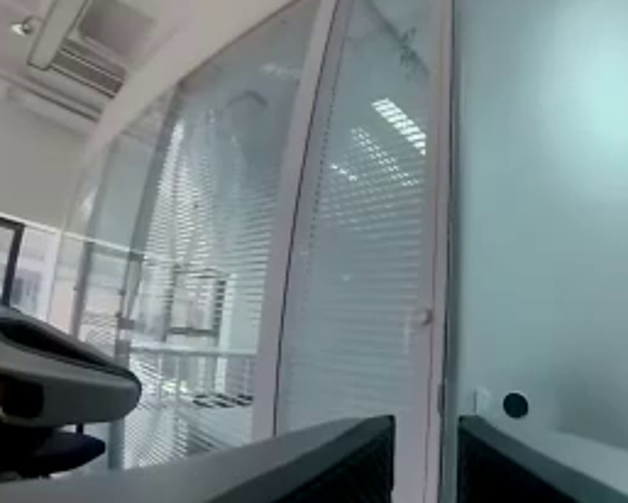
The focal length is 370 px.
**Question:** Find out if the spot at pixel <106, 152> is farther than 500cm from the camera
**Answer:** No.

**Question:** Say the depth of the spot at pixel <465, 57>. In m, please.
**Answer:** 0.688m.

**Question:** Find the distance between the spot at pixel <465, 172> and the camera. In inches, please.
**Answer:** 24.9in.

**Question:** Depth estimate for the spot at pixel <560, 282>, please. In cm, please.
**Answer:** 46.8cm.

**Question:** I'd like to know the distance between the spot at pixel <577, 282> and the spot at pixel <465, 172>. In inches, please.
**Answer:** 11.5in.

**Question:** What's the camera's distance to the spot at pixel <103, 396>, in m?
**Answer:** 0.194m.

